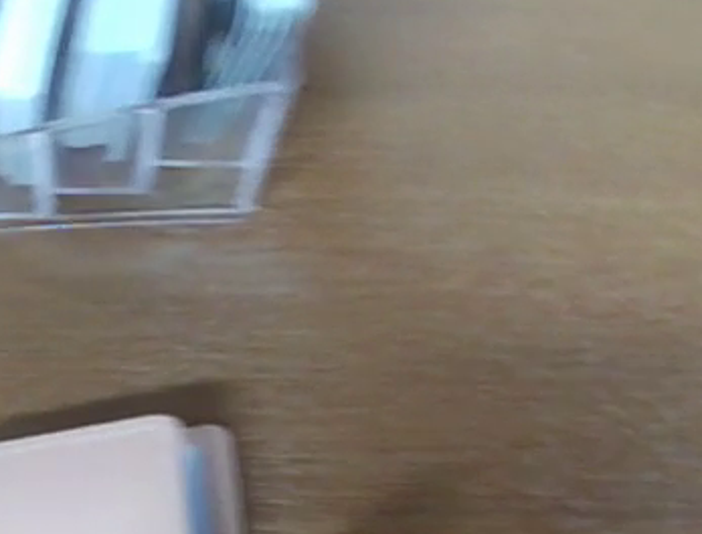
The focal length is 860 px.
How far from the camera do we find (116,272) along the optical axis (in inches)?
9.67

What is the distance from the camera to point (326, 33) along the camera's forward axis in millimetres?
271

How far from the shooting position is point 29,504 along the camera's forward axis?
0.20 metres

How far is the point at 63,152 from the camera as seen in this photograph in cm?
21.6

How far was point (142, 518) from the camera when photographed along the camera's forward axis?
19.6cm

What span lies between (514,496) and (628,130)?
0.381 feet

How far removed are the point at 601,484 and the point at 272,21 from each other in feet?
0.46

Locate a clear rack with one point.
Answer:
(102, 166)

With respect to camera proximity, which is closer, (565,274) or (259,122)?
(259,122)

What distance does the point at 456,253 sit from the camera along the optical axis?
0.784ft

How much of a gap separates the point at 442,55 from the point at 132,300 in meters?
0.12

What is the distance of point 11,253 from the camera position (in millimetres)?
251

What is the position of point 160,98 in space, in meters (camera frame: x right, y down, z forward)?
(-0.045, -0.042, 0.201)

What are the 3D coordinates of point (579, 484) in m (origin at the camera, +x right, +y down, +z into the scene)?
(0.060, 0.055, 0.212)

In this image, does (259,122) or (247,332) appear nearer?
(259,122)

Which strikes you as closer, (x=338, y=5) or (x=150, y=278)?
(x=150, y=278)

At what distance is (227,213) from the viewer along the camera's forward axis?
248mm
